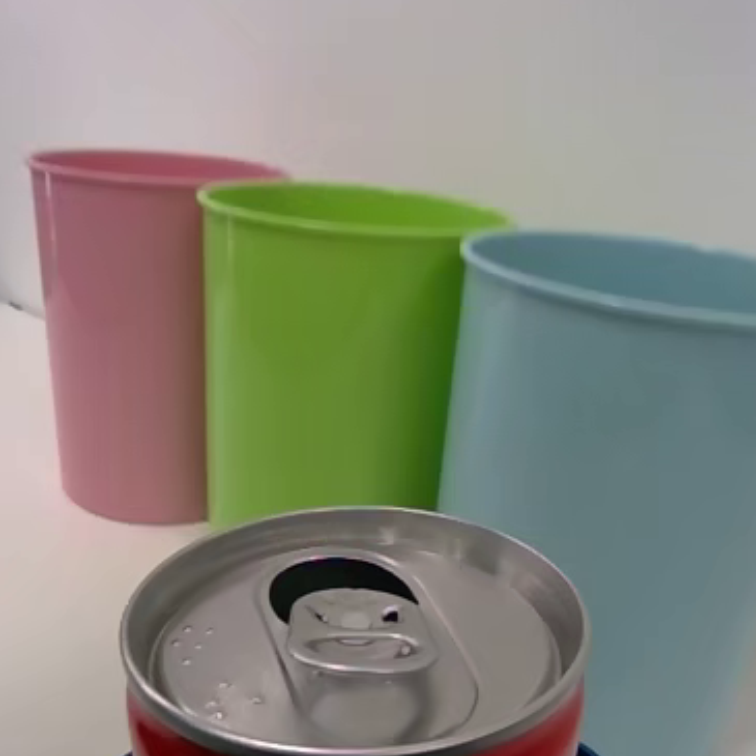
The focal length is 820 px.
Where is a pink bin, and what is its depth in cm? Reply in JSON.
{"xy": [121, 257], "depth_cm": 46.0}
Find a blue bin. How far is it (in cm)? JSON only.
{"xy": [672, 442], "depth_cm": 27.5}
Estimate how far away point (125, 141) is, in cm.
77.1
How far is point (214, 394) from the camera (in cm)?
42.6
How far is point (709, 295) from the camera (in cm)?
38.8
